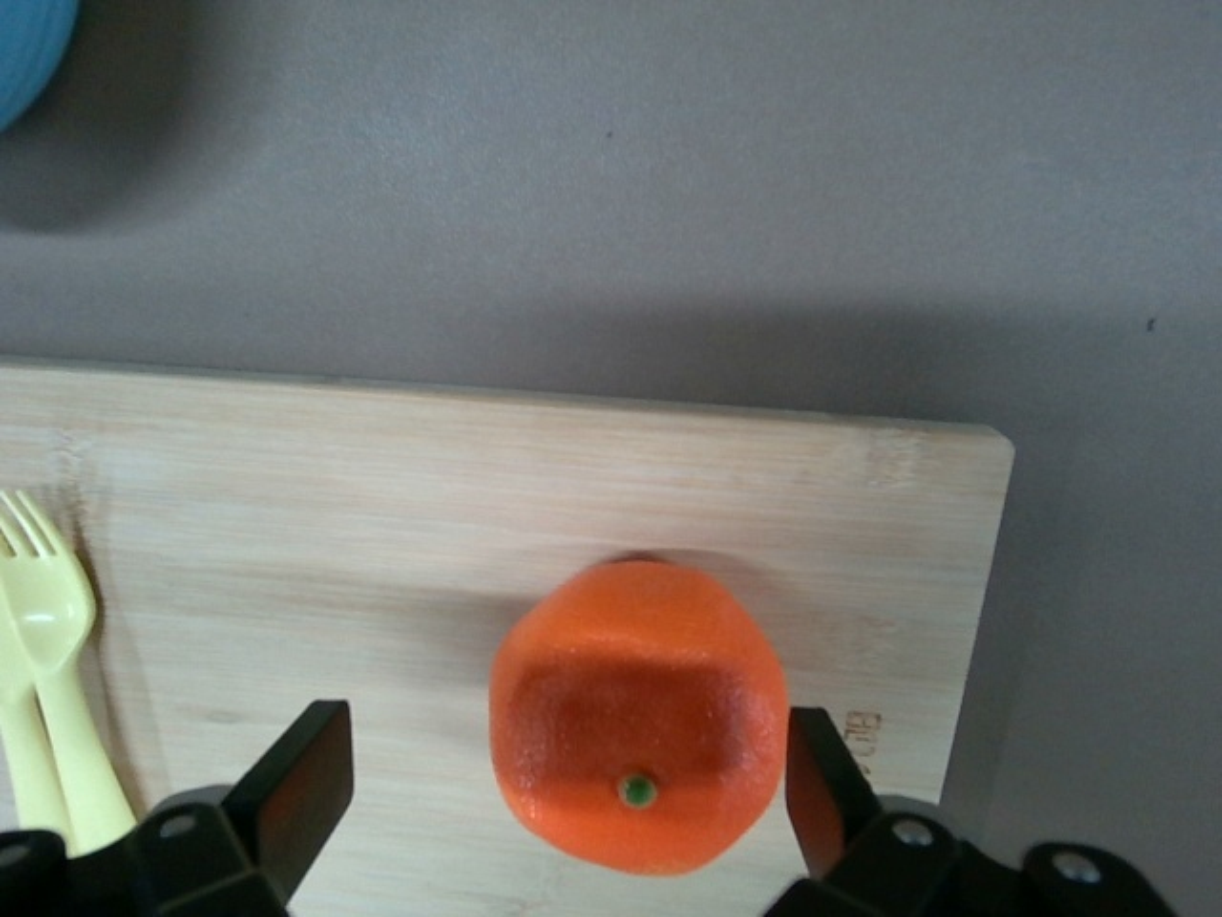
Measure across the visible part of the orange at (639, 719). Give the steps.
Actual span: about 7.4 cm
Endpoints: (639, 560), (639, 874)
Span in pixels = 874 - 560 = 314 px
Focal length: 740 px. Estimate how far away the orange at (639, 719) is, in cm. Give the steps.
Depth = focal length * actual span / span in pixels = 740 * 7.4 / 314 = 17.4 cm
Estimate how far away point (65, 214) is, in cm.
20.5
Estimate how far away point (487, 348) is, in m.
0.208
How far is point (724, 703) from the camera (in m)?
0.161
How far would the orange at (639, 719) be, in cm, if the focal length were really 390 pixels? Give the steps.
Depth = focal length * actual span / span in pixels = 390 * 7.4 / 314 = 9.2 cm
